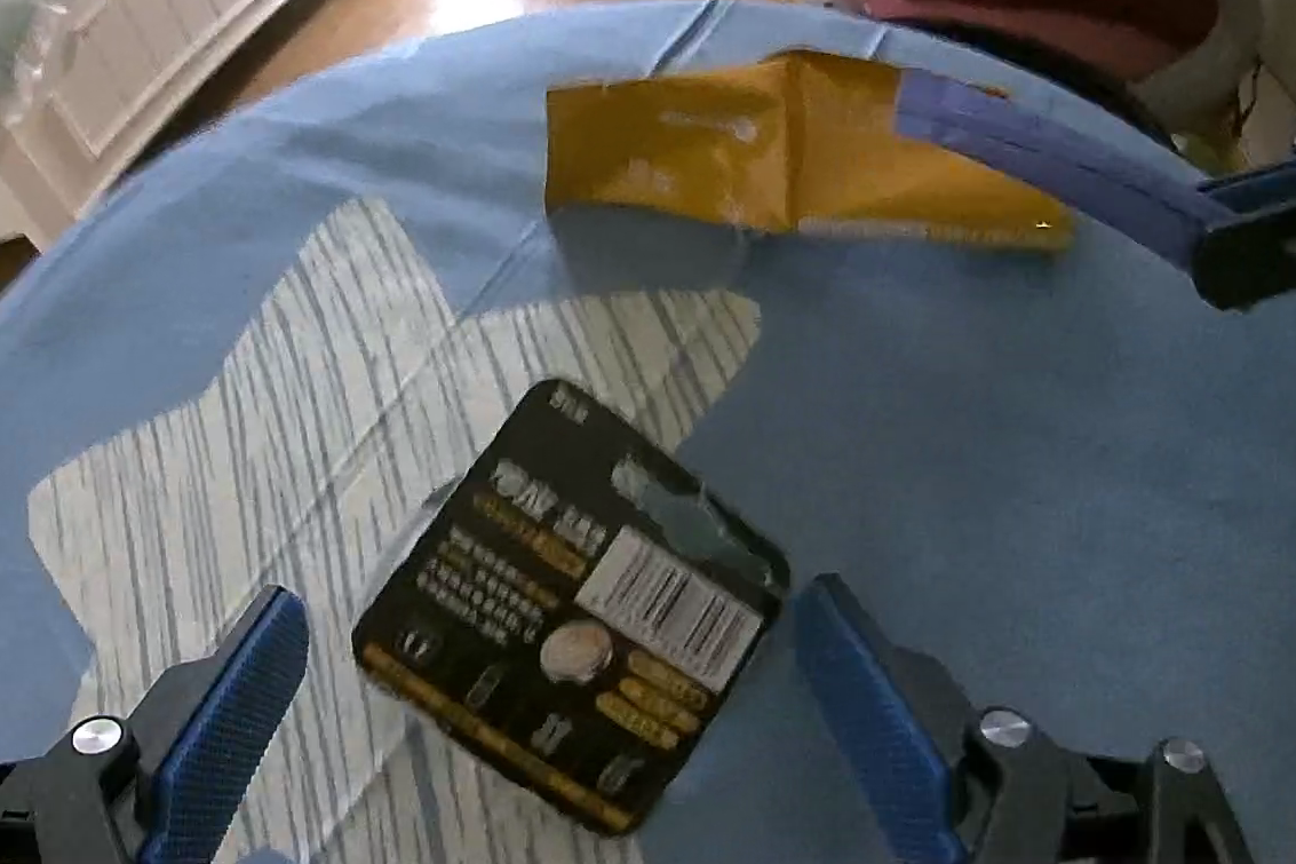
Find the true width of the barcode. I need it in millimetres. Answer: About 16 mm.
From where the camera stands, is the white striped star or the barcode closer? Answer: The barcode.
need distance the round blue table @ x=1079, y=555 to the wrapper @ x=794, y=155
I need it in millimetres. Answer: About 105 mm.
